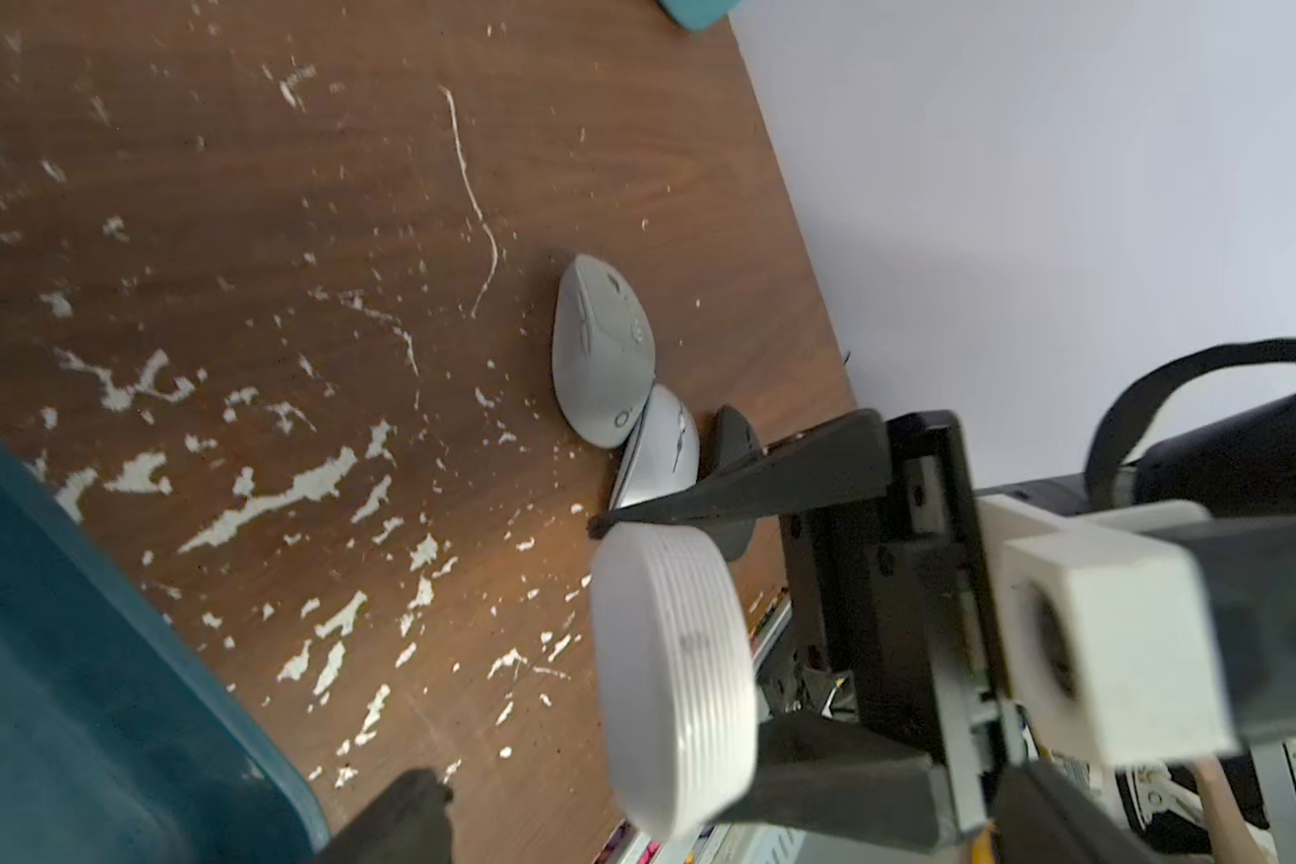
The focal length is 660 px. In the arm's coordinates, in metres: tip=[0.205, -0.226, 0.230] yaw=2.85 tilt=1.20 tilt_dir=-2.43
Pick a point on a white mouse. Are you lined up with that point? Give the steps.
White mouse: at (602, 331)
Where the gripper would land if it went straight down: (245, 779)
Gap right in the picture ≈ 0.131 m
Gap up in the picture ≈ 0.205 m
Picture right, in the arm's axes = (cos(yaw), sin(yaw)) = (cos(2.85), sin(2.85)) = (-0.958, 0.287)
Picture up, in the arm's axes = (-sin(yaw), cos(yaw)) = (-0.287, -0.958)
Move = gap right × picture right + gap up × picture up = 0.131 × (-0.958, 0.287) + 0.205 × (-0.287, -0.958) = (-0.184, -0.159) m
Target = tip + move = (0.205, -0.226) + (-0.184, -0.159) = (0.021, -0.385) m
Length of the move = √((-0.184)² + (-0.159)²) = 0.243 m
Lined up (within 0.02 m)? 0.243 ≥ 0.02, so no
